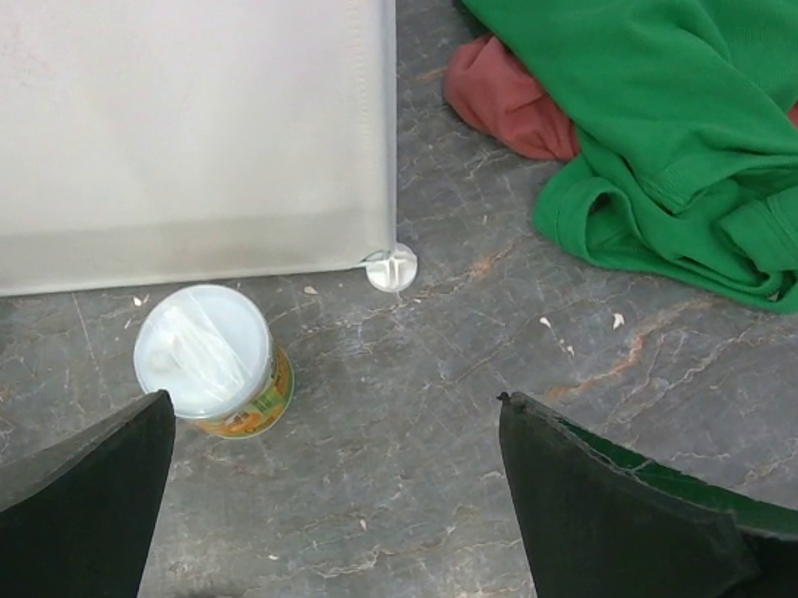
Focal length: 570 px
Input: Actual length of the red cloth at (x=504, y=97), please. Report lengths in centimetres.
Output: 11.2
Input: depth from camera for the green cloth at (x=664, y=157)
Report lengths in centimetres.
Output: 33.8
Input: Let me check the distance from the red cloth at (x=504, y=97) to the yellow-labelled can at (x=213, y=358). Report lengths in centimetres.
Output: 26.6
